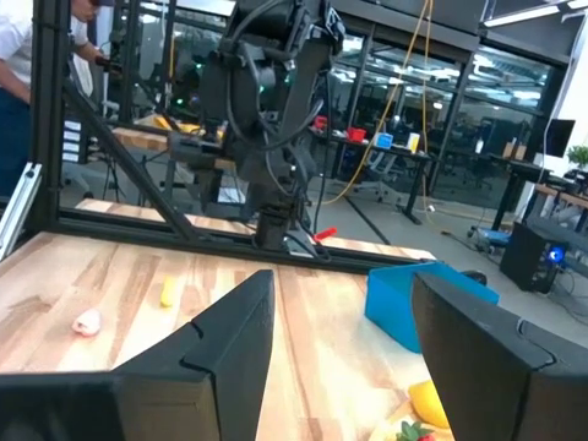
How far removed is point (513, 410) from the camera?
0.062 metres

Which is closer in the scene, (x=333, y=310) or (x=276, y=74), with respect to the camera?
(x=276, y=74)

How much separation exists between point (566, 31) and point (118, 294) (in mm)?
5772

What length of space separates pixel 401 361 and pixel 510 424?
0.464m

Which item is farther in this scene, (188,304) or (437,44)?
(437,44)

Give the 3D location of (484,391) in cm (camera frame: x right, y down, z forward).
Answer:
(3.5, 3.1, 7.0)

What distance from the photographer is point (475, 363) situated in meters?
0.073

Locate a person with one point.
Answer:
[11,61]

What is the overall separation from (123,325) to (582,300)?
396.3 cm

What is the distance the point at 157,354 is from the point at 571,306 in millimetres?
3943

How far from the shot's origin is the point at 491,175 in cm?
491.3

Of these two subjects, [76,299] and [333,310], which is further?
[333,310]

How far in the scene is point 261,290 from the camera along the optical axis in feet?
0.295

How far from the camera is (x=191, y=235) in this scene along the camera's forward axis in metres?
0.682

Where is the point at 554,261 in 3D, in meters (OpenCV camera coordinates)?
(2.223, 0.350, 3.257)

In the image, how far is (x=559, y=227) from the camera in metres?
3.356

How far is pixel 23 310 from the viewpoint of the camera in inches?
17.46

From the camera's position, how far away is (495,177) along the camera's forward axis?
4.907m
